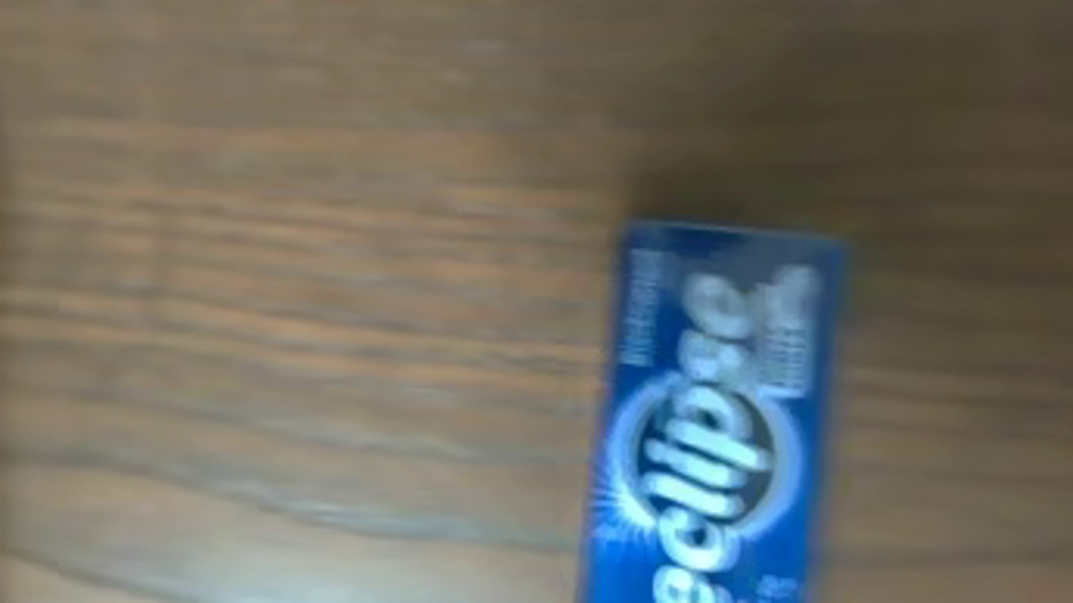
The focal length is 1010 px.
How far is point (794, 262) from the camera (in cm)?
17.5
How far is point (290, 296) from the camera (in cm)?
21.3
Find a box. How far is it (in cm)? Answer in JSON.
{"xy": [710, 439], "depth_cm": 17.6}
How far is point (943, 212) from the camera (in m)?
0.193
